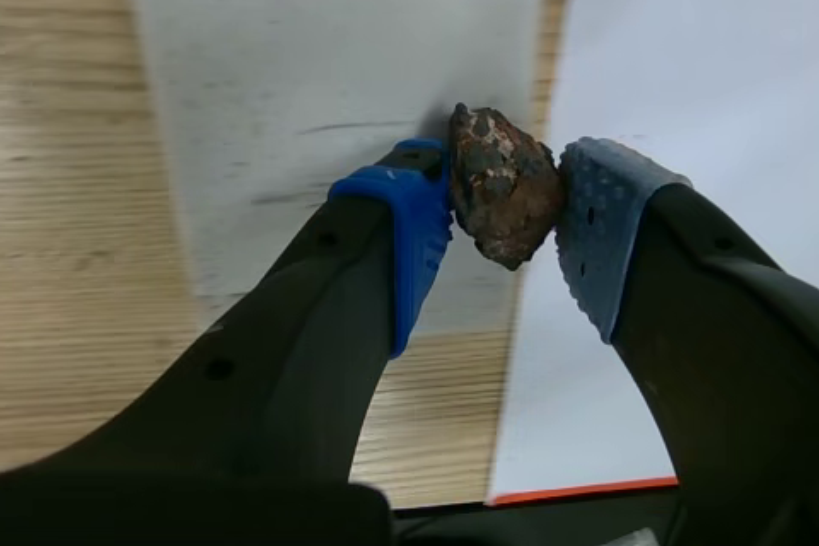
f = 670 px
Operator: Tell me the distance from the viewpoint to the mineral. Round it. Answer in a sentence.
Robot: The mineral sits 5in from the camera.
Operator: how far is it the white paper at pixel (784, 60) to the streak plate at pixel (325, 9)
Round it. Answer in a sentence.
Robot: A straight line from the white paper to the streak plate would be 3in long.
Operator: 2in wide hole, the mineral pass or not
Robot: Yes.
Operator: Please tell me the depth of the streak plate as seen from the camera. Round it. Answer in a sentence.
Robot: The streak plate sits 4in from the camera.
